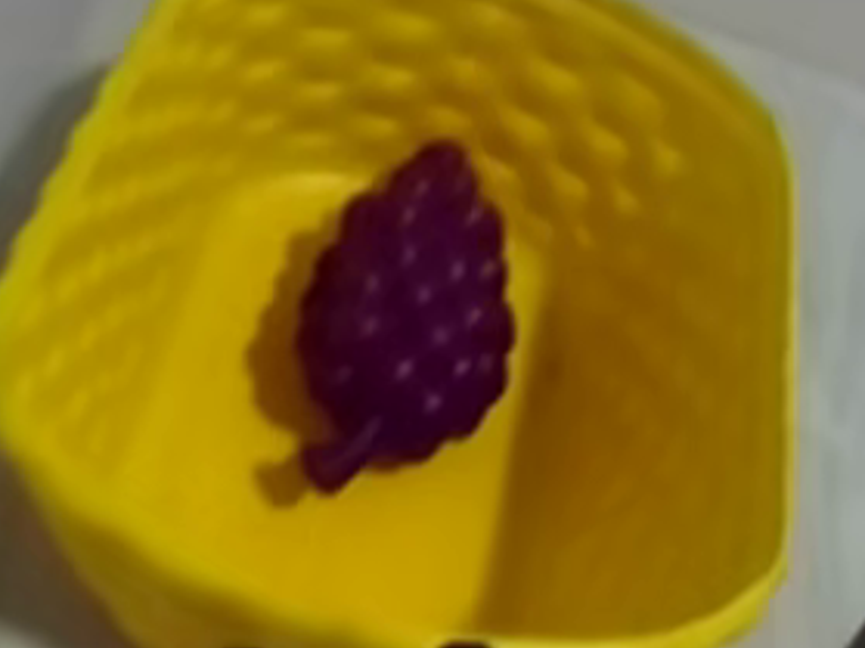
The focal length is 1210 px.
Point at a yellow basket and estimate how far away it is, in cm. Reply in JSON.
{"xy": [153, 413], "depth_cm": 37.3}
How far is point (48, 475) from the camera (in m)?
0.240
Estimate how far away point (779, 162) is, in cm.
33.8
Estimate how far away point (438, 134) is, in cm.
41.9
